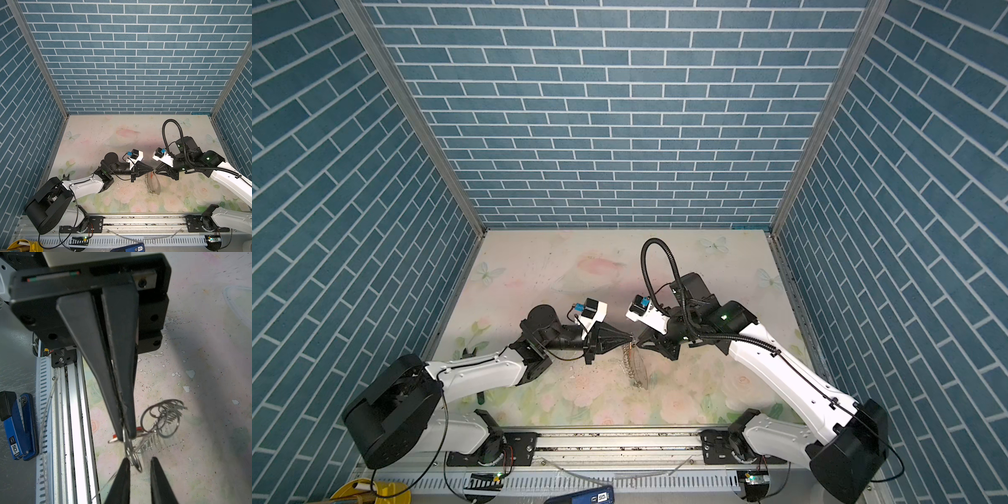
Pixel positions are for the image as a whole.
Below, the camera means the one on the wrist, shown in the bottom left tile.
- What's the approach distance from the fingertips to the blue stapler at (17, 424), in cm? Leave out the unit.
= 17.8
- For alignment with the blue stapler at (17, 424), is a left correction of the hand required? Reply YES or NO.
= YES
